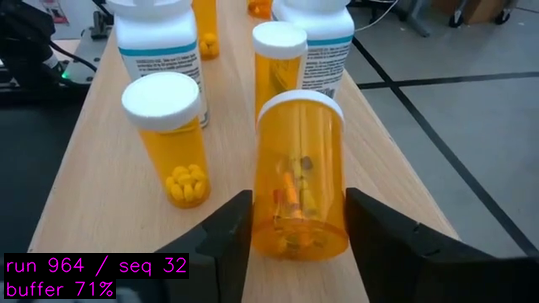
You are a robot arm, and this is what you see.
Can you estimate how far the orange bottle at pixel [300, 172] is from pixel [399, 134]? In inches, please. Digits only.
66.0
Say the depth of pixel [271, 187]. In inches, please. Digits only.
3.9
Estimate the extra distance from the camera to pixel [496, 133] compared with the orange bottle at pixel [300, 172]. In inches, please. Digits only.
61.1
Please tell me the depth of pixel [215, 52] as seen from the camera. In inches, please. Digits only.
8.7
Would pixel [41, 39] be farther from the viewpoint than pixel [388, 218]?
Yep
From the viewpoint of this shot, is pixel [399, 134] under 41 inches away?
Nope
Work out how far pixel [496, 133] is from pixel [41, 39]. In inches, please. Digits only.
83.6
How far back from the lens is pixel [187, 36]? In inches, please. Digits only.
5.1
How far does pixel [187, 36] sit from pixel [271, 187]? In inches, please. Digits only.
3.3
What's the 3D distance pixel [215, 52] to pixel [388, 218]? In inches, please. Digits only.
7.6
